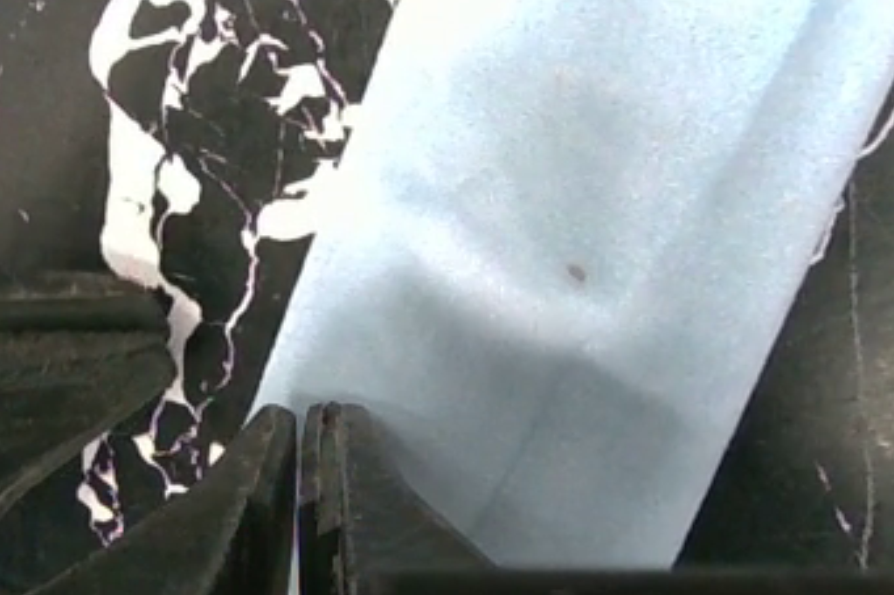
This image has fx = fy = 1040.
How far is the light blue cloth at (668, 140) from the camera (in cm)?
12.9
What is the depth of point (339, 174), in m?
0.14
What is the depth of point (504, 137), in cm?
13.0
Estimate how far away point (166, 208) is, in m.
0.16
